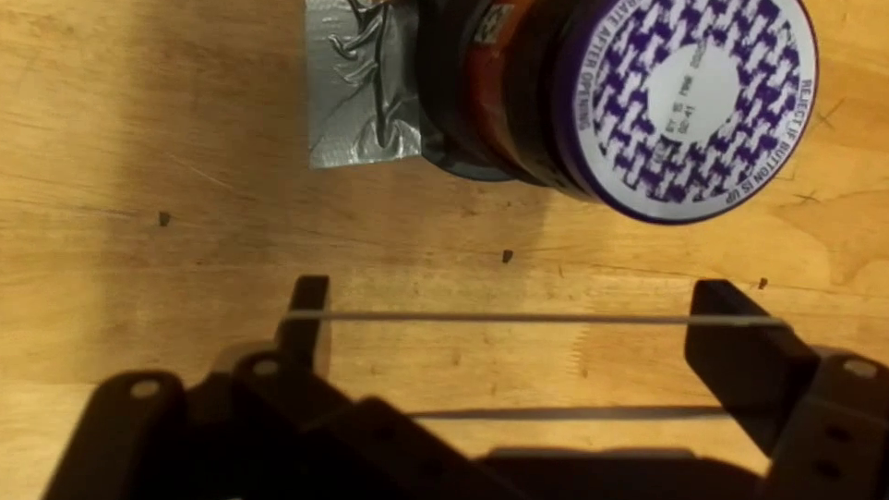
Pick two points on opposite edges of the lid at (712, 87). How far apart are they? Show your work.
Real size ≈ 6.5 cm
Edges: (553, 87), (815, 87)
Size in the image = 815 − 553 = 262 px
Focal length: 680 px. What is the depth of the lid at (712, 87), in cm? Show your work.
Depth = focal length × real size / size in the image = 680 × 6.5 / 262 = 16.9 cm
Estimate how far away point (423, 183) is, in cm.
29.2
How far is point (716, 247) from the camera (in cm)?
32.7
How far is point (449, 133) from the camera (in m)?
0.267
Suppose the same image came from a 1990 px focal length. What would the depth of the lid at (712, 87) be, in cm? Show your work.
Depth = focal length × real size / size in the image = 1990 × 6.5 / 262 = 49.4 cm
